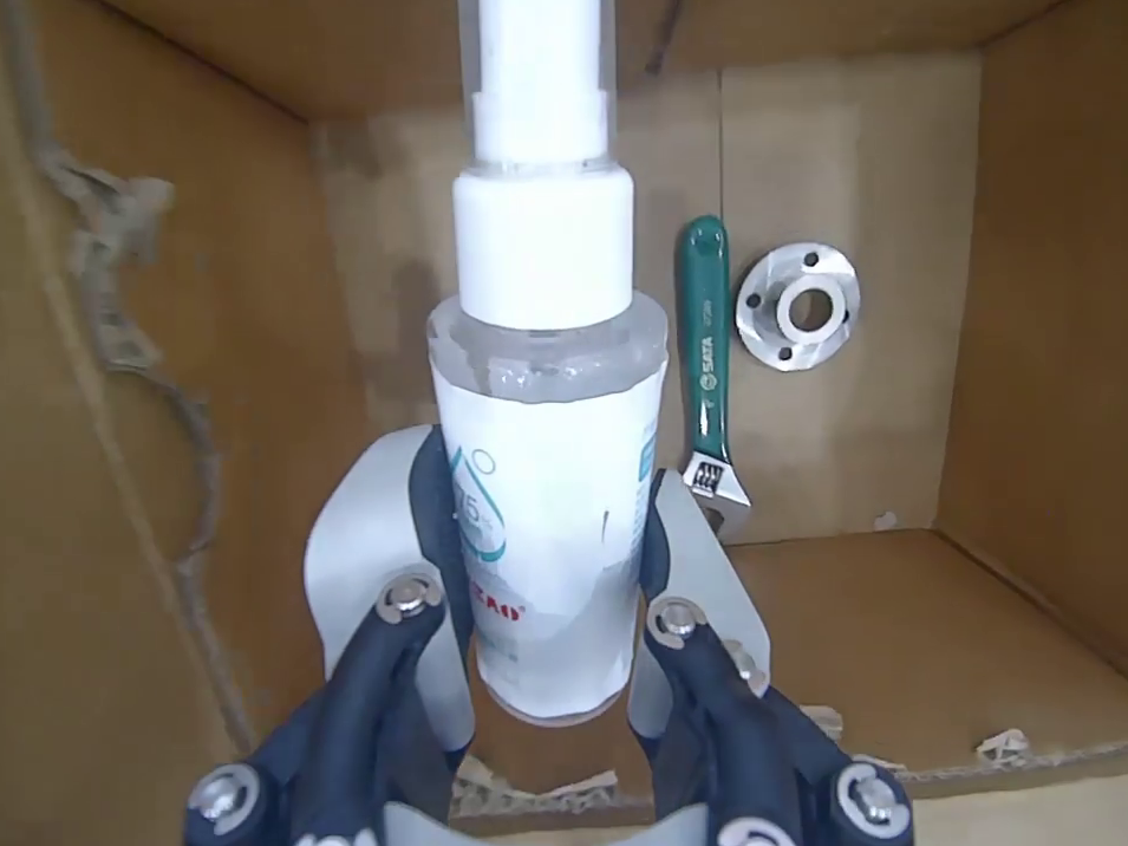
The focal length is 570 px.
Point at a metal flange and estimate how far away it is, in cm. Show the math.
Pixel: (797, 311)
Endpoints: (798, 242), (798, 371)
Span in the image = 371 − 242 = 129 px
Real span ≈ 5.7 cm
Depth = focal length × real span / span in the image = 570 × 5.7 / 129 = 25.2 cm
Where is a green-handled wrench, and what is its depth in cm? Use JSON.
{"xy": [705, 355], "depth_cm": 26.7}
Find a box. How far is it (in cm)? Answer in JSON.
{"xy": [1094, 247], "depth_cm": 18.1}
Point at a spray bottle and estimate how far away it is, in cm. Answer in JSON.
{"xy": [541, 422], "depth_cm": 8.7}
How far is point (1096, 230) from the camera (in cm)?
17.9
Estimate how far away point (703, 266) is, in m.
0.255
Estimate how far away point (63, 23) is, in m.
0.116
